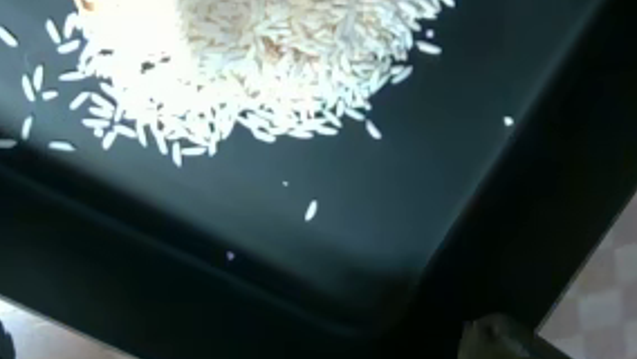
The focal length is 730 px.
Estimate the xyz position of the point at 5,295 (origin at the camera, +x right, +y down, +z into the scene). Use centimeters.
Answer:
(-6.7, 2.5, 15.2)

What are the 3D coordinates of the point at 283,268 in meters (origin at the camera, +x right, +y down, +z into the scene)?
(-0.010, 0.024, 0.208)

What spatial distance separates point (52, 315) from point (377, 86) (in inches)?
3.85

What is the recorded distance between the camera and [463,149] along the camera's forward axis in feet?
0.669

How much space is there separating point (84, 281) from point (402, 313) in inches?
3.62

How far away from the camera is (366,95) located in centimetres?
19.3

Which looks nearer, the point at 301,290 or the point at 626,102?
the point at 626,102

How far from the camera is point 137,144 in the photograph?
188mm

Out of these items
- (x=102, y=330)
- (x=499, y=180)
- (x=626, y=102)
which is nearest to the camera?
(x=102, y=330)

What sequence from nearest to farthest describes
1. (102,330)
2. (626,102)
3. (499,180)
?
(102,330)
(626,102)
(499,180)

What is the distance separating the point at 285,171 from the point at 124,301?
54 millimetres

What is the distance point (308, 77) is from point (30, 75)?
0.234ft

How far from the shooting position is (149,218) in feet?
0.644

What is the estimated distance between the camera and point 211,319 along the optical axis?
18.9cm

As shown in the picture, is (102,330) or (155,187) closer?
(102,330)

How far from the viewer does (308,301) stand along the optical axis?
0.212 m

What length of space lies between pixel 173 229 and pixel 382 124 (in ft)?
0.207

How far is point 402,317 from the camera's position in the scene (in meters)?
0.216

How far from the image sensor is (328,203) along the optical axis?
203 millimetres

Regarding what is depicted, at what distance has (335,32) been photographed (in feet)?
0.604

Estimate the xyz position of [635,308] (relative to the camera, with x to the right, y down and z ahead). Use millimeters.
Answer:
(92, 37, 229)

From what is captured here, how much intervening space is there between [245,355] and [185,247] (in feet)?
0.112
